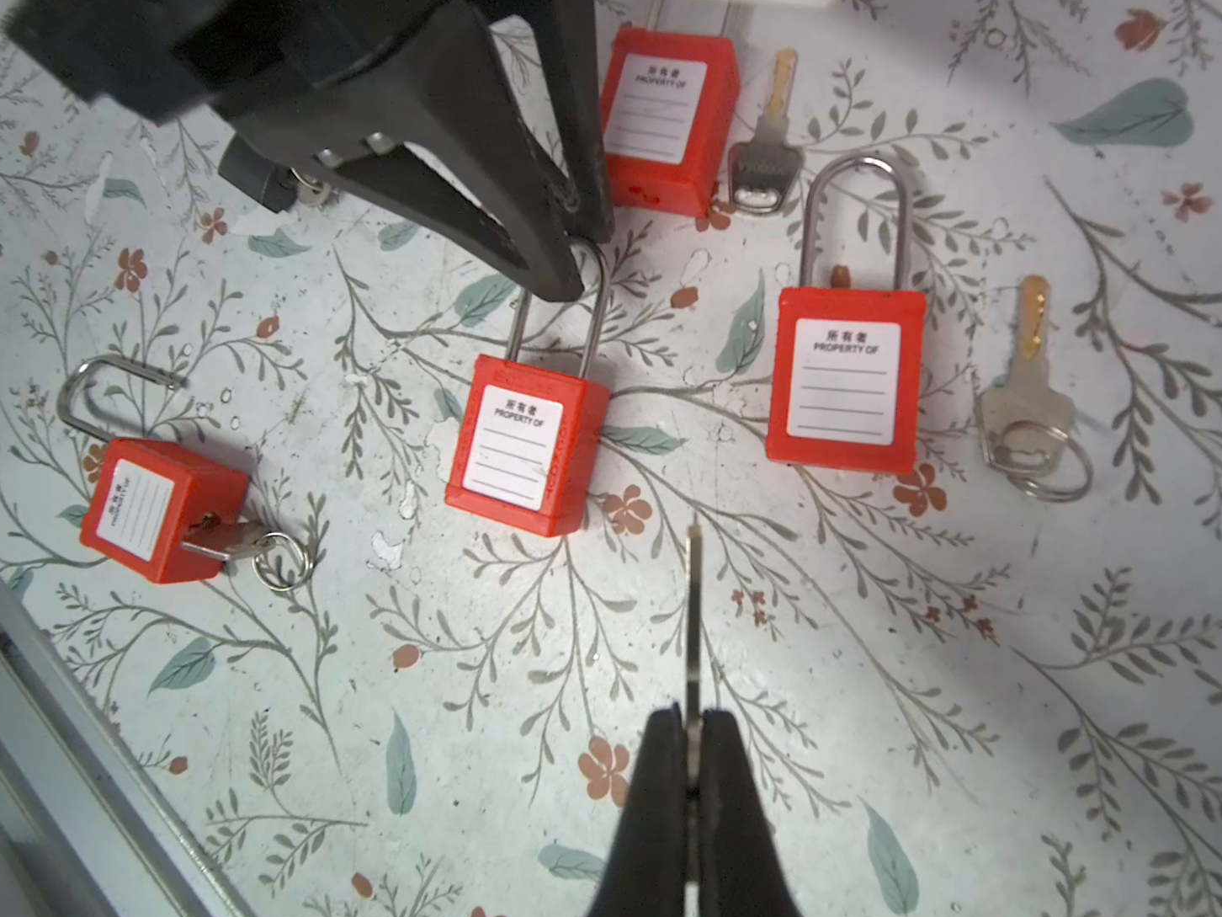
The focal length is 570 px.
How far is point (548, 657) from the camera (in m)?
0.181
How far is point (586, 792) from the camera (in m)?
0.174
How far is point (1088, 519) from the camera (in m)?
0.151
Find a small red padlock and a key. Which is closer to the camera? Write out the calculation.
Small red padlock: at (843, 420), depth: about 14.9 cm
Key: at (764, 164), depth: about 18.0 cm
Depths: 14.9 < 18.0
Closer to the camera: small red padlock
